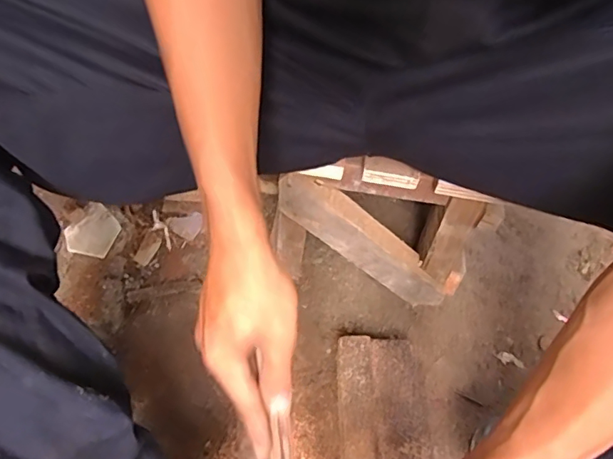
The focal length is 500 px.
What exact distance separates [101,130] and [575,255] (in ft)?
2.367

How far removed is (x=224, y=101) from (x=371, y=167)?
217 mm

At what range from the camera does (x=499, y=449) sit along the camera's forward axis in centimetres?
33.1

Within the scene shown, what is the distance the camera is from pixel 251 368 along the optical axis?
349 millimetres

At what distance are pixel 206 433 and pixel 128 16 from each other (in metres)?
0.450

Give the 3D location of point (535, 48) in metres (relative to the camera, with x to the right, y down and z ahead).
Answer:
(0.143, -0.113, 0.315)

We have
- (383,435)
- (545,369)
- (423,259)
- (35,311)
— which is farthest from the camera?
(423,259)

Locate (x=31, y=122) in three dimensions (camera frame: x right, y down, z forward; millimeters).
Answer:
(-191, -74, 350)

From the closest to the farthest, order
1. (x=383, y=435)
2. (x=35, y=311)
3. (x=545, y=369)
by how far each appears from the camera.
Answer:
(x=545, y=369)
(x=35, y=311)
(x=383, y=435)

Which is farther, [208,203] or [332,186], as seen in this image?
[332,186]

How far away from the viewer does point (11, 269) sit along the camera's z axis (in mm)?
335

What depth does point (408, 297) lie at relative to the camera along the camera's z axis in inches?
27.40

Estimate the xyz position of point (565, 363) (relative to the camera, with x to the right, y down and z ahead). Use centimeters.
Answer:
(15.5, 8.0, 30.2)

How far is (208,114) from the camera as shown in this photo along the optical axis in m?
0.320

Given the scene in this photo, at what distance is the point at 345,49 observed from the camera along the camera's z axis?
365mm

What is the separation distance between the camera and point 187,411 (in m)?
0.598

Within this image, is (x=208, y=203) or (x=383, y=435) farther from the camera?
(x=383, y=435)

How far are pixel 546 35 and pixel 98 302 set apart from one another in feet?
1.981

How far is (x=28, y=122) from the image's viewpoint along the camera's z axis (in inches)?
13.72

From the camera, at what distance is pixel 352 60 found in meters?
0.365

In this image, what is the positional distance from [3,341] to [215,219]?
0.532 feet

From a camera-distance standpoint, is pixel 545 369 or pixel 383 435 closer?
pixel 545 369

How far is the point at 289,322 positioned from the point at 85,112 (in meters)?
0.212
